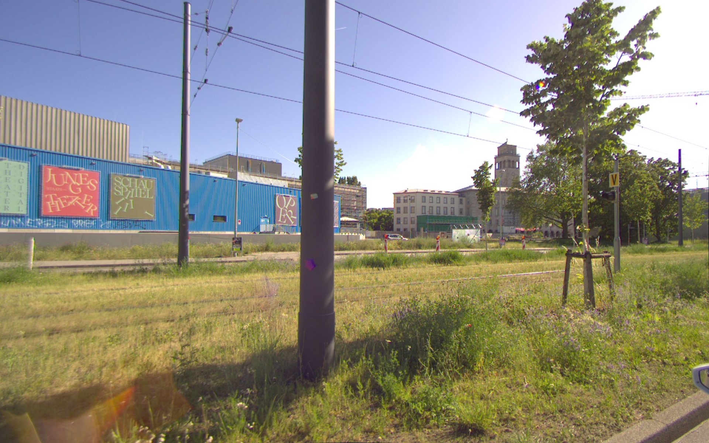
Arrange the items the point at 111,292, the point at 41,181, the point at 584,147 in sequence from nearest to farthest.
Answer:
1. the point at 584,147
2. the point at 111,292
3. the point at 41,181

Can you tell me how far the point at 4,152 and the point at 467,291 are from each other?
39.6 m

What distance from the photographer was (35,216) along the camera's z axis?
104 feet

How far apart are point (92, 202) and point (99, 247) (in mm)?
16743

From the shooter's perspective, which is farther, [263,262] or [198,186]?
[198,186]

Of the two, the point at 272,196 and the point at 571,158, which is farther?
the point at 272,196

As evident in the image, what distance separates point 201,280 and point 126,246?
1789 cm

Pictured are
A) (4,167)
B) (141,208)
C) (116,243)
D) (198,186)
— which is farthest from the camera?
(198,186)

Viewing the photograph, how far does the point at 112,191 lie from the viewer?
36486mm

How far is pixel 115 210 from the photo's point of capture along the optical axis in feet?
121

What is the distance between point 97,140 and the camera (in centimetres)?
5238

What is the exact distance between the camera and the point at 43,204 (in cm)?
3207

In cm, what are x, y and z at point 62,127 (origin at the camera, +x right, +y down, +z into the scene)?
(-3978, -1257, 4901)

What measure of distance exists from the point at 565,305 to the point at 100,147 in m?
63.2

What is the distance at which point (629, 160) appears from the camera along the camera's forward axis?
56.3 meters

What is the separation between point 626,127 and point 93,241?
2813 cm

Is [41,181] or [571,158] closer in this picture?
[571,158]

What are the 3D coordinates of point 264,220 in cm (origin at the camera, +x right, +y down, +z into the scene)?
(-1341, -44, 5250)

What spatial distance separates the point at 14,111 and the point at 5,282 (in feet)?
166

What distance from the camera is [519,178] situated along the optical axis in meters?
79.4

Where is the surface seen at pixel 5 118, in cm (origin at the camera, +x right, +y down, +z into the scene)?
(-4303, -1247, 4449)

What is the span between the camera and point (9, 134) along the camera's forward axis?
147ft

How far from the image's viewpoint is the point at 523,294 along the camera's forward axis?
23.3 feet
